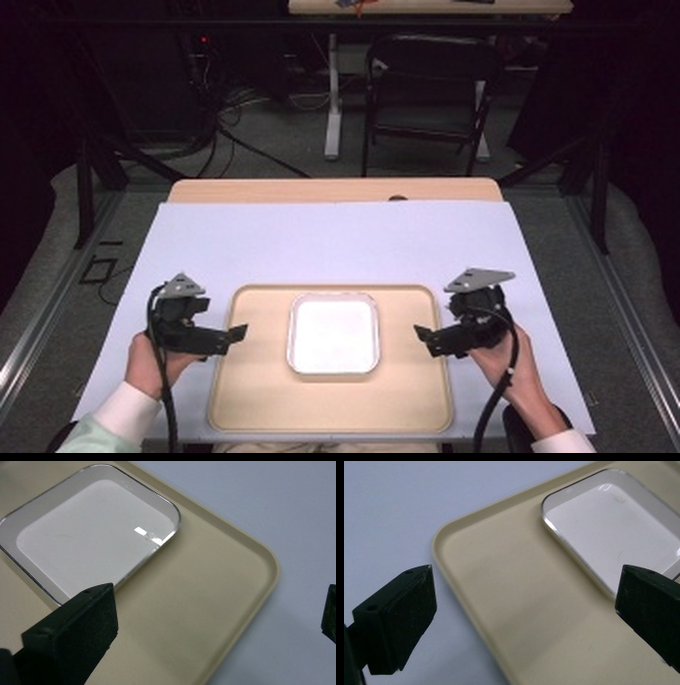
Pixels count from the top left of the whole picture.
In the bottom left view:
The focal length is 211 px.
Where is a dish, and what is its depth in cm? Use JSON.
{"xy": [86, 534], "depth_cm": 23.5}
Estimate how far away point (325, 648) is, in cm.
19.0
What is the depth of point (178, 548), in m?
0.230
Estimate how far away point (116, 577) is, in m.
0.213
